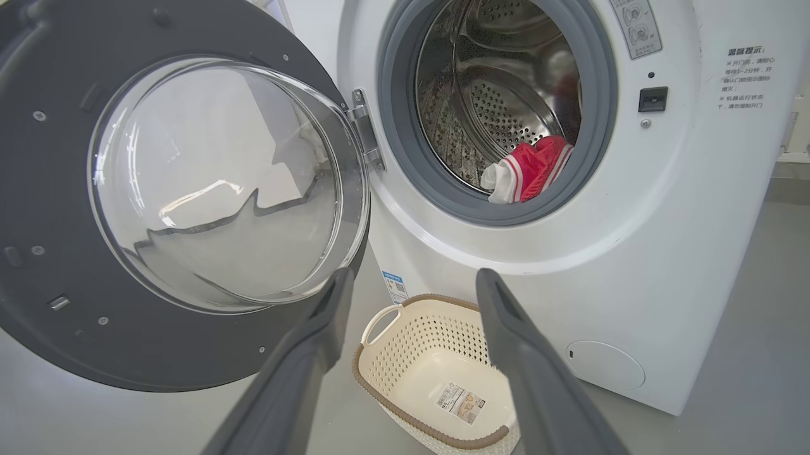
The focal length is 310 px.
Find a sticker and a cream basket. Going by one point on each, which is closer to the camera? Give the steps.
Sticker: at (459, 402), depth ≈ 52.6 cm
Cream basket: at (423, 370), depth ≈ 60.4 cm
Depths: 52.6 < 60.4
Closer to the camera: sticker
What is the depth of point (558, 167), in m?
0.408
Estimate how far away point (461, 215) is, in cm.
48.9
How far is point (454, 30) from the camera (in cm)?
55.1
